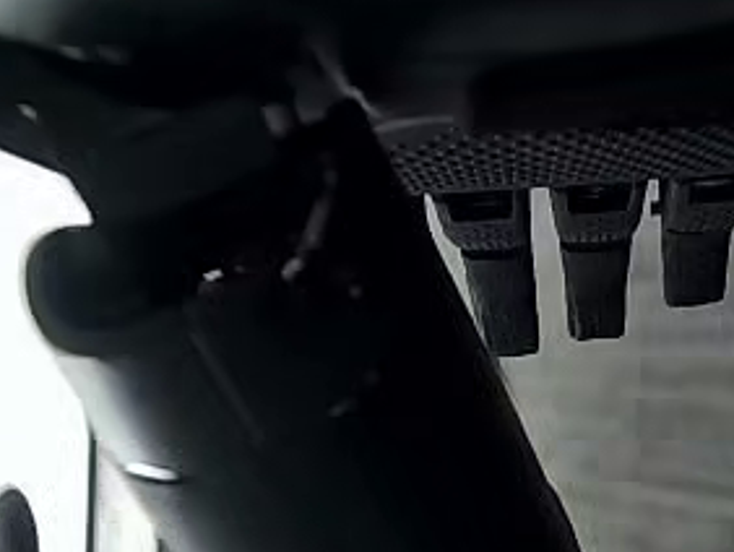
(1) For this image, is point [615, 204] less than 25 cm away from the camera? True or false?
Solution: true
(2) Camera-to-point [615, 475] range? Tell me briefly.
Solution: 80.8 cm or so.
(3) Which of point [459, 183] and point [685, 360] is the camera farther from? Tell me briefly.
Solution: I think point [685, 360].
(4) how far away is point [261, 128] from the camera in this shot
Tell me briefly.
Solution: It's 6.2 cm away.
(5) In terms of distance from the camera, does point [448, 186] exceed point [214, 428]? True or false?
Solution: true
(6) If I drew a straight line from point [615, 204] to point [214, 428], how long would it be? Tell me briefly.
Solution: Looks like 8.6 cm.
